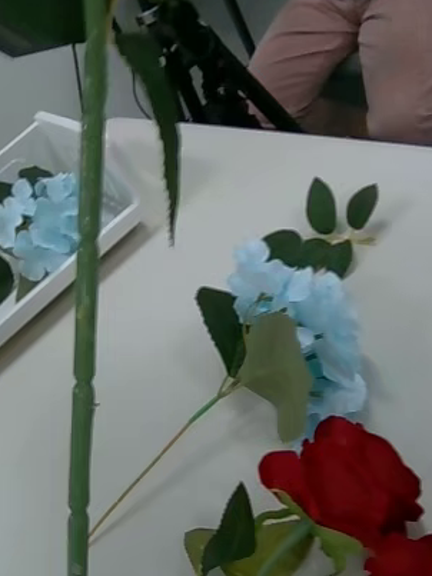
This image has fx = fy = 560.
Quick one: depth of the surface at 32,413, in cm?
Looks like 57.6 cm.

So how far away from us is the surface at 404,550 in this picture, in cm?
Approximately 25.9 cm.

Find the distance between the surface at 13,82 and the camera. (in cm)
It's about 225.0 cm away.

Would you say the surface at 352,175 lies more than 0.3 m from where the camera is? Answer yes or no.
Yes.

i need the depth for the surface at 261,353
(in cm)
Depth: 37.6 cm.

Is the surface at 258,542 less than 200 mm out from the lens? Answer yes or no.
No.

